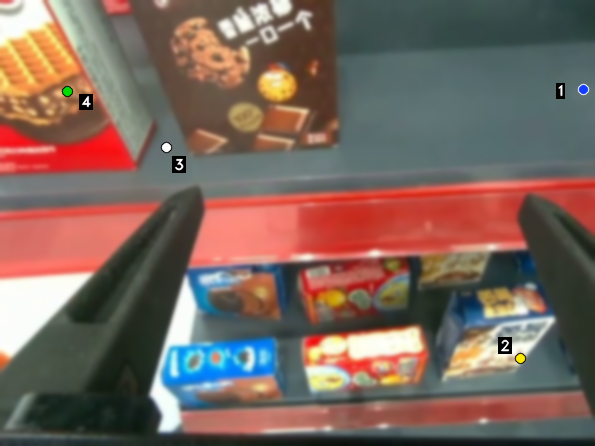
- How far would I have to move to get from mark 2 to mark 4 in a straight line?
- 49.8 centimeters
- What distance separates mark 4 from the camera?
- 19.6 centimeters
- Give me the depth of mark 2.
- 45.1 centimeters
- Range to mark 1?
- 24.9 centimeters
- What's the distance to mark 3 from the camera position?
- 23.8 centimeters
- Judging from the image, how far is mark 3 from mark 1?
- 26.3 centimeters
